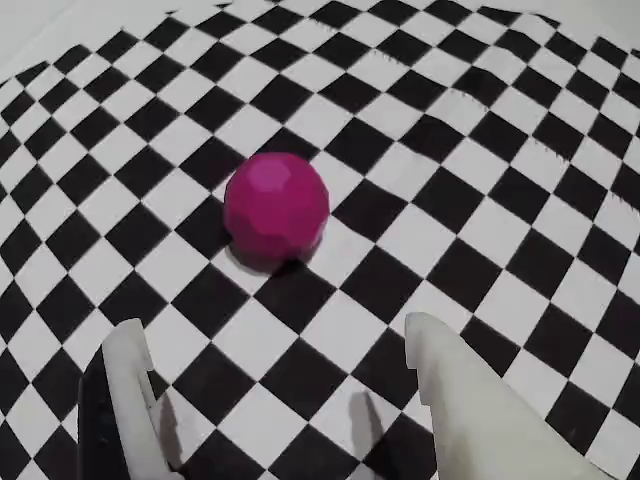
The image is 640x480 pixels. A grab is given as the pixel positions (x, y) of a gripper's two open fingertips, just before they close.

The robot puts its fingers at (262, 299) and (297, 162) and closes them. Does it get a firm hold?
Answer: Yes

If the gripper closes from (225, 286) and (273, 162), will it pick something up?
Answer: Yes

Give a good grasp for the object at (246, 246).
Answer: [[198, 243], [361, 210]]

